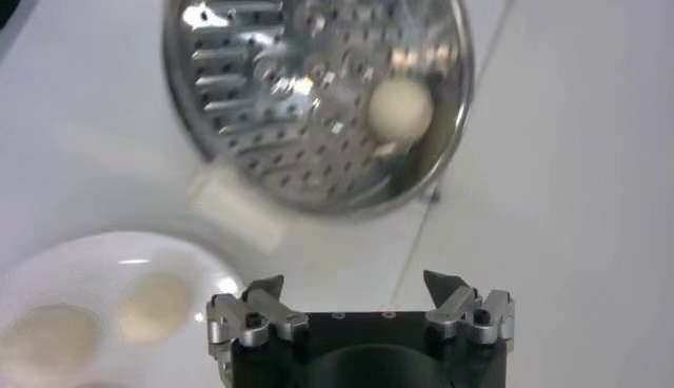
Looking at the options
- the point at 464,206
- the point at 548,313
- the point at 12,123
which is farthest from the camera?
the point at 548,313

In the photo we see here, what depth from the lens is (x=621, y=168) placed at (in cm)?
78.1

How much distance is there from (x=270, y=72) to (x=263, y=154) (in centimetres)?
8.1

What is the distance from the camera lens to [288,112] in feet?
1.15

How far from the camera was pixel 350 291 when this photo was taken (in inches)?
22.02

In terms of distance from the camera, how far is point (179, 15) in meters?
0.29

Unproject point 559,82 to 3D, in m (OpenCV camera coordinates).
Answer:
(0.442, -0.236, 0.690)

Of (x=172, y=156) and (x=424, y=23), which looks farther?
(x=172, y=156)

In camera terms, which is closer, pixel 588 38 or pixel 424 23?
pixel 424 23

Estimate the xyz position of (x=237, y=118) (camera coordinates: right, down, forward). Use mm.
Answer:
(-97, -78, 330)

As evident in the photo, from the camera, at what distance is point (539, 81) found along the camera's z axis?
2.226 feet

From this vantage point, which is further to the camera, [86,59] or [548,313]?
[548,313]

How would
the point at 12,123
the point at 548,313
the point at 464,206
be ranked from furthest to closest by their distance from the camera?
the point at 548,313 → the point at 464,206 → the point at 12,123

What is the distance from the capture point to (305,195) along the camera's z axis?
0.36m

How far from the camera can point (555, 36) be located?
68.0 centimetres

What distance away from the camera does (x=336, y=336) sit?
15.0cm

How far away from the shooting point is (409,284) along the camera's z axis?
1.966ft

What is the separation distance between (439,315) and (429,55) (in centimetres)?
32.4

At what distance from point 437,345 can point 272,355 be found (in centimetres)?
7.0

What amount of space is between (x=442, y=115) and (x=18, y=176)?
0.47m

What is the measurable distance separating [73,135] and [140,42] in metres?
0.14

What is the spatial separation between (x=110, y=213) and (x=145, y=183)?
2.07 inches

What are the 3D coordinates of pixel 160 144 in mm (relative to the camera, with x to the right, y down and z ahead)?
(-225, -69, 434)
